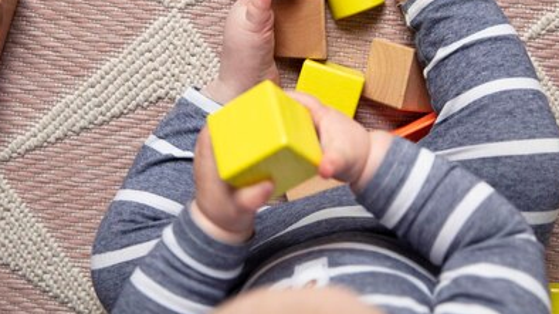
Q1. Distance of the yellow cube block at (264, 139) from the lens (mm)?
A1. Maybe 529 millimeters.

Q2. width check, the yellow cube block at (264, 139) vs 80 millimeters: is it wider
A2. No.

